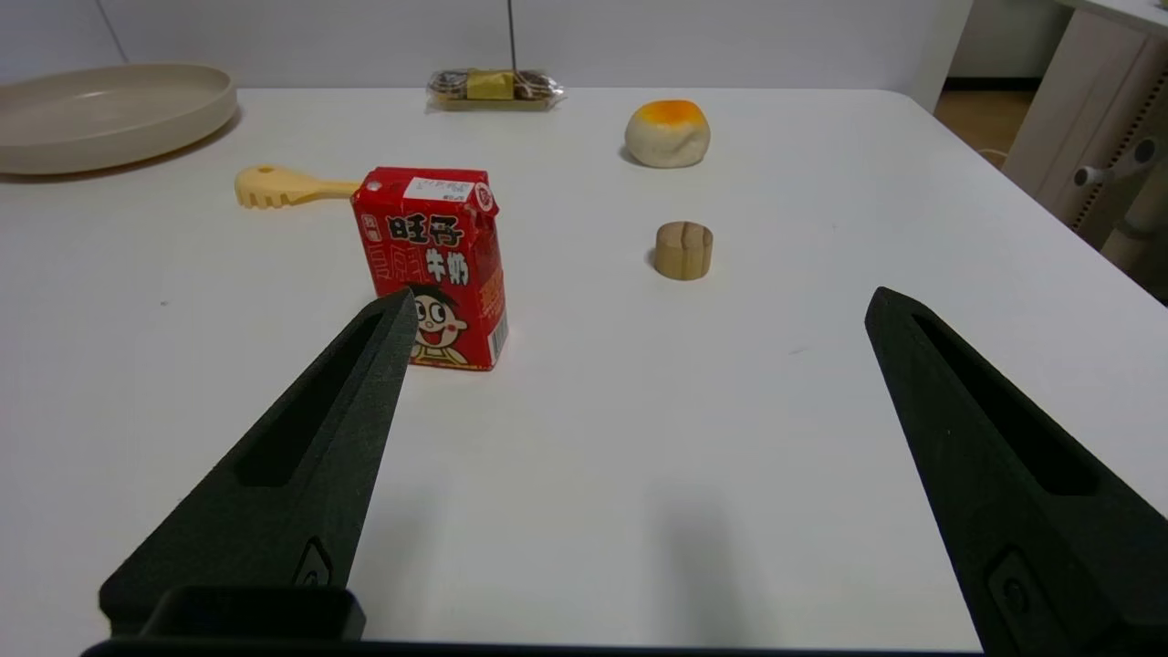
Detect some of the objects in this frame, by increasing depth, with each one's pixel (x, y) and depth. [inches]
red milk carton: [429, 232], 9.1 in
small wooden cylinder: [683, 249], 12.9 in
toy bread bun: [671, 133], 17.4 in
beige plate: [75, 121], 21.3 in
packaged snack: [464, 88], 21.8 in

